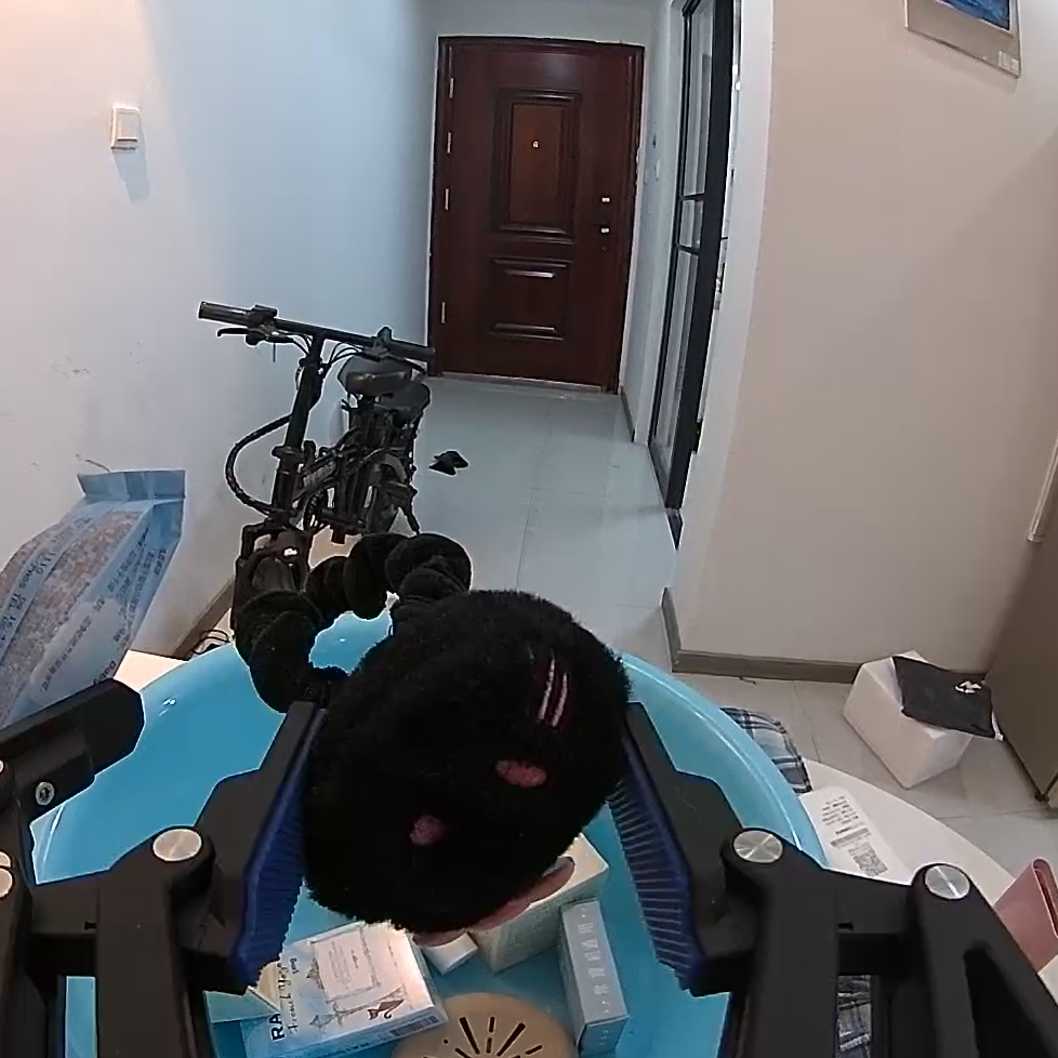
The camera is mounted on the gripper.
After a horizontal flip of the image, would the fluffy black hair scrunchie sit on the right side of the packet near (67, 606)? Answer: No
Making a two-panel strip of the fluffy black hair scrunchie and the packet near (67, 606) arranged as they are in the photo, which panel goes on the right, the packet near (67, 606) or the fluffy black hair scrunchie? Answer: The fluffy black hair scrunchie
